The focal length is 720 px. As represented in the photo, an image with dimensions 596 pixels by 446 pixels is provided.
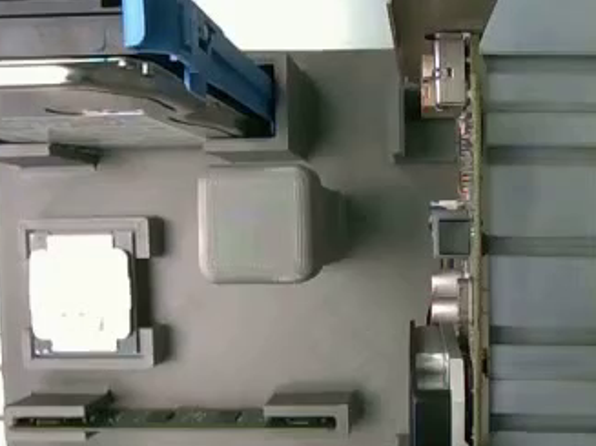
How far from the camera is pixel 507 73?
1.021ft

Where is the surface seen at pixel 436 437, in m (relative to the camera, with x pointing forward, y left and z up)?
(0.140, -0.028, -0.043)

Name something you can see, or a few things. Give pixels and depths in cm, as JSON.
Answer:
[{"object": "gpu", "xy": [449, 370], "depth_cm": 14.1}]

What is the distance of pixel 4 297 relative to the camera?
342mm

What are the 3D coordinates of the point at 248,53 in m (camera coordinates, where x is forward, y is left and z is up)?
(0.289, 0.018, 0.065)

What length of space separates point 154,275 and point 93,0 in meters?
0.17

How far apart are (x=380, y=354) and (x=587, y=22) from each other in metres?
0.17

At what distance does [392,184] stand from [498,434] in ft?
0.40

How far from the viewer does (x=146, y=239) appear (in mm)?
320

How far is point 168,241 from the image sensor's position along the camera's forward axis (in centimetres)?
33.2

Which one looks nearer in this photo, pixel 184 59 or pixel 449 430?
pixel 449 430

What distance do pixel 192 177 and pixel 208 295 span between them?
0.174 ft

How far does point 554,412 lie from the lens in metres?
0.31

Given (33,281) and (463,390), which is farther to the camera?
(33,281)

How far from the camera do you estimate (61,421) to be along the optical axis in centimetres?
31.7

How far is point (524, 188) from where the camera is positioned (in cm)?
31.0

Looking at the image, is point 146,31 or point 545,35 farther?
point 545,35

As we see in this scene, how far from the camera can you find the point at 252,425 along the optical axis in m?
0.30
